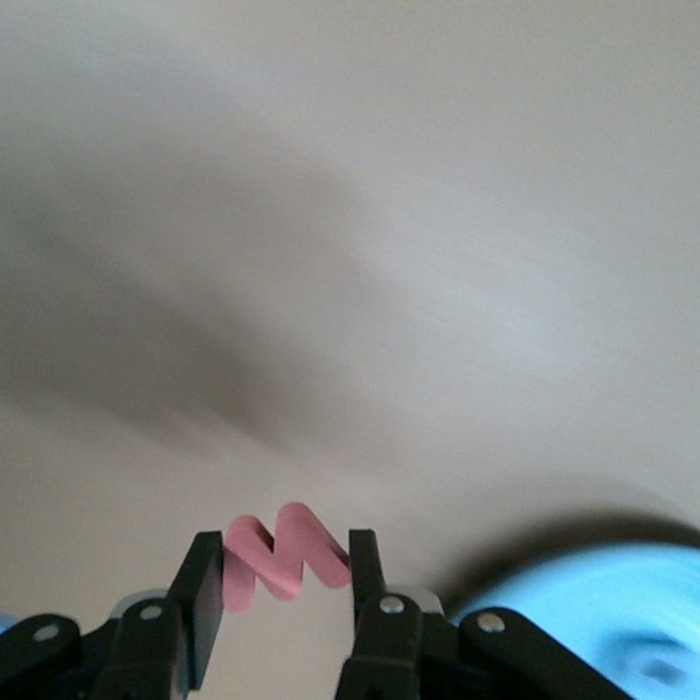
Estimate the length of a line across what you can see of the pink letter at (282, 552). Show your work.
Real size ≈ 2.9 cm
Endpoints: (223, 567), (334, 540)
Apparent size = √((334 − 223)² + (567 − 540)²) = 114 px
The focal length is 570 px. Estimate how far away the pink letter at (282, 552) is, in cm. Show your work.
Distance from the camera = focal length × real size / apparent size = 570 × 2.9 / 114 = 14.5 cm
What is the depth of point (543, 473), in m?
0.241
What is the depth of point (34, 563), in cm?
24.9
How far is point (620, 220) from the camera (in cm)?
22.0
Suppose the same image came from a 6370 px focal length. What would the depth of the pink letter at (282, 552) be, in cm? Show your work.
Distance from the camera = focal length × real size / apparent size = 6370 × 2.9 / 114 = 162.0 cm
